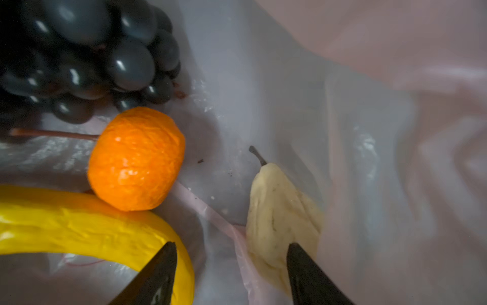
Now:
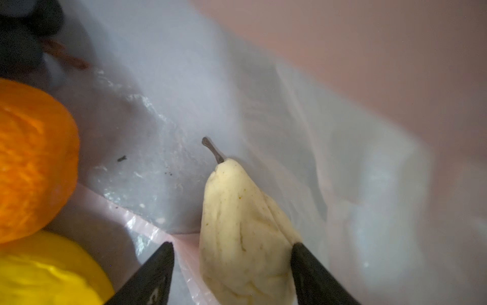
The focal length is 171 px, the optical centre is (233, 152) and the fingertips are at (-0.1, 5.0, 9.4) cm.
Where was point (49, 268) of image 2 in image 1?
[161, 239]
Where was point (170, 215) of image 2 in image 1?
[231, 206]
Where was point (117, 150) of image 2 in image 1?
[198, 155]
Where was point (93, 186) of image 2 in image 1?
[182, 181]
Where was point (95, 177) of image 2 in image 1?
[184, 175]
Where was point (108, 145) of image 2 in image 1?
[193, 151]
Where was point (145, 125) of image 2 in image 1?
[217, 136]
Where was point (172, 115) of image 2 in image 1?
[235, 128]
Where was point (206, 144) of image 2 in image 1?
[252, 151]
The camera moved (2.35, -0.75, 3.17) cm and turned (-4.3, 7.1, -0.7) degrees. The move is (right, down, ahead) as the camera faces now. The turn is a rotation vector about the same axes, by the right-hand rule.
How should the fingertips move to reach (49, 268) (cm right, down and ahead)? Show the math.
In image 1: (161, 239)
Lens distortion: small
Without the rotation = (161, 239) rotated by (4.3, -7.1, 0.7) degrees = (137, 227)
Disparity in x = 137 - 49 = 88 px
Pixels from centre = 137 - 233 = -96 px
Depth = (focal length * move right - pixels from centre * move ahead) / disparity = (171 * 2.35 - (-96) * 3.17) / 88 = (401.85 - (-304.32)) / 88 = 706.17 / 88 = 8.0 cm
Right of the camera ~ -8.7 cm
Down from the camera ~ 5.1 cm
From the fingertips = (right, down, depth) - fingertips = (-8.7, 5.1, 8.0) - (-0.1, 5.0, 9.4) = (-8.6, 0.1, -1.4) cm
Would the fingertips close on that exact spot? no
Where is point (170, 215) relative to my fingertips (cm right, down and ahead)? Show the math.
In image 1: (231, 206)
Lens distortion: small
Without the rotation = (231, 206) rotated by (4.3, -7.1, 0.7) degrees = (209, 192)
Disparity in x = 209 - 170 = 39 px
Pixels from centre = 209 - 233 = -24 px
Depth = (focal length * move right - pixels from centre * move ahead) / disparity = (171 * 2.35 - (-24) * 3.17) / 39 = (401.85 - (-76.08)) / 39 = 477.93 / 39 = 12.3 cm
Right of the camera ~ -4.5 cm
Down from the camera ~ 4.2 cm
From the fingertips = (right, down, depth) - fingertips = (-4.5, 4.2, 12.3) - (-0.1, 5.0, 9.4) = (-4.4, -0.8, 2.9) cm
Would the fingertips close on that exact spot? no
